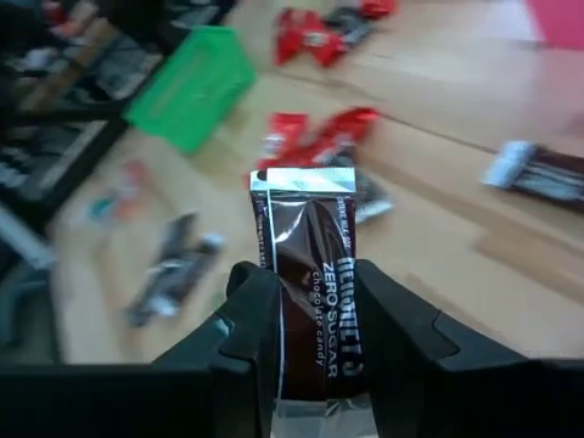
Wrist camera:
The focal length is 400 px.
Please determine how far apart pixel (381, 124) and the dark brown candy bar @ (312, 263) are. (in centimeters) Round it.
roughly 23 centimeters
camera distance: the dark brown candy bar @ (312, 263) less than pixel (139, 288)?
yep
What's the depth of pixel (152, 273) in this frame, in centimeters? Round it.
roughly 39 centimeters
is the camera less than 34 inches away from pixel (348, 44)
yep
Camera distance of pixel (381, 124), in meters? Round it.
roughly 0.31 meters
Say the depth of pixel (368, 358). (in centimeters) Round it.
roughly 9 centimeters
